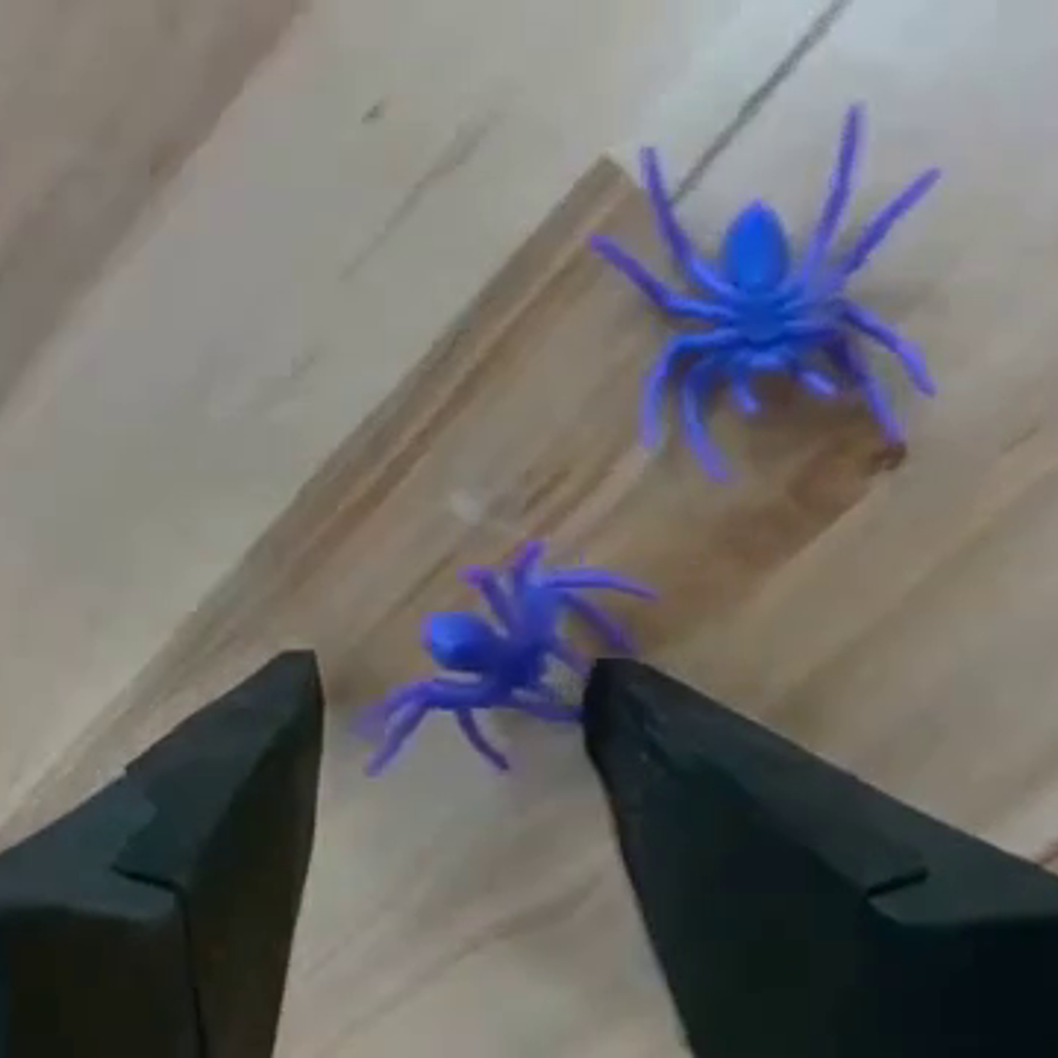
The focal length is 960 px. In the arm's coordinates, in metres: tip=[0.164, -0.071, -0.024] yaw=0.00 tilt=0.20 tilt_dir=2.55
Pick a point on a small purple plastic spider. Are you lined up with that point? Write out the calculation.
Small purple plastic spider: at (489, 648)
Where the gripper would land: (478, 703)
Gap right in the image ≈ 0.002 m
Gap up in the image ≈ 0.008 m
Image right, in the arm's axes = (cos(yaw), sin(yaw)) = (cos(0.00), sin(0.00)) = (1.000, 0.000)
Image up, in the arm's axes = (-sin(yaw), cos(yaw)) = (0.000, 1.000)
Move = gap right × image right + gap up × image up = 0.002 × (1.000, 0.000) + 0.008 × (0.000, 1.000) = (0.002, 0.008) m
Target = tip + move = (0.164, -0.071) + (0.002, 0.008) = (0.166, -0.063) m
Length of the move = √(0.002² + 0.008²) = 0.008 m
Lined up (within 0.02 m)? 0.008 < 0.02, so yes
